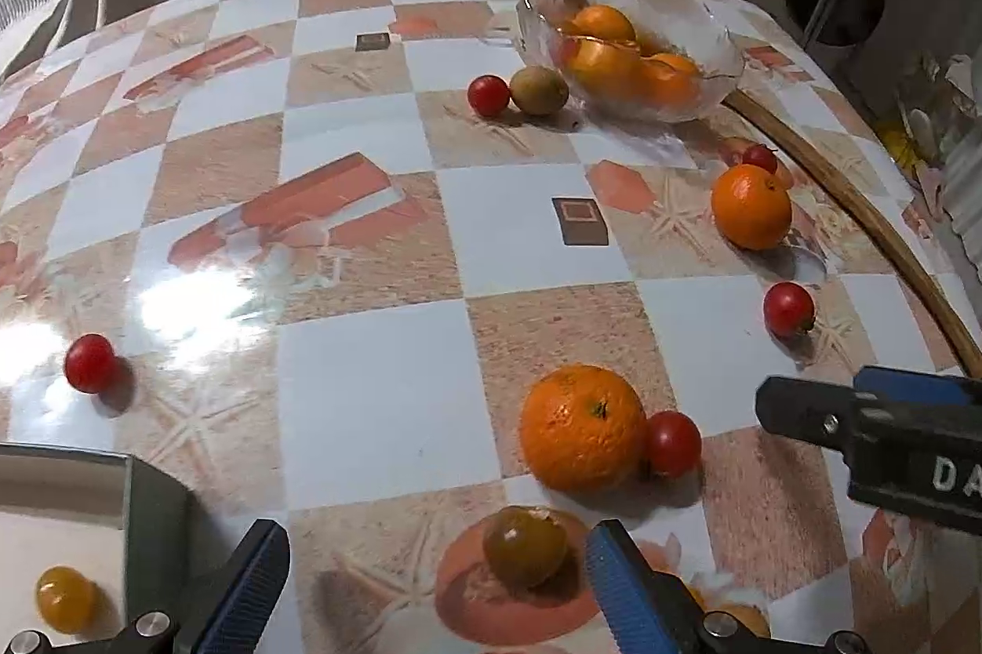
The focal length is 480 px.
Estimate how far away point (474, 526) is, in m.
0.138
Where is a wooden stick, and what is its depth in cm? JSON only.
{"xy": [743, 104], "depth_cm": 20.9}
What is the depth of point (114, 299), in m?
0.164
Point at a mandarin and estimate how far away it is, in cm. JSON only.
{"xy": [582, 419], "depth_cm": 11.9}
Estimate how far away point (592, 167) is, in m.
0.189
